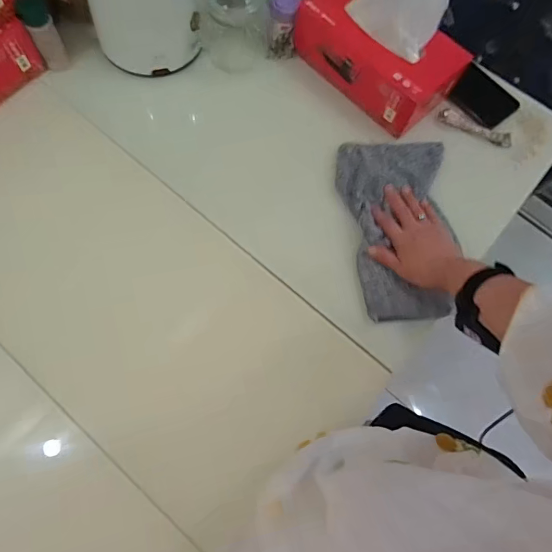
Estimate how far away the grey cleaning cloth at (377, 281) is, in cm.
58.3
